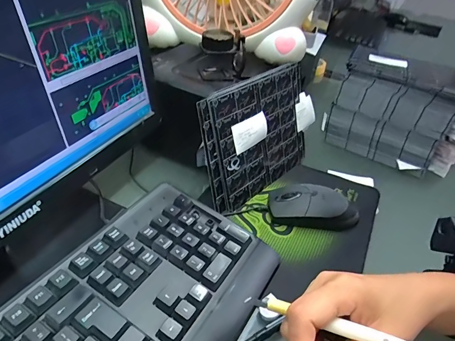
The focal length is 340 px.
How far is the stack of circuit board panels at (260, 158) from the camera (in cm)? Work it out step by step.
Opposite edges: (298, 64), (217, 211)
Actual size ≈ 22.2 cm
Apparent size = √((298 − 217)² + (211 − 64)²) = 168 px
Depth = focal length × actual size / apparent size = 340 × 22.2 / 168 = 44.9 cm
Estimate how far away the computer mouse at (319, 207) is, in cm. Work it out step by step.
Opposite edges: (268, 200), (358, 211)
Actual size ≈ 11.3 cm
Apparent size = √((358 − 268)² + (211 − 200)²) = 91 px
Depth = focal length × actual size / apparent size = 340 × 11.3 / 91 = 42.2 cm
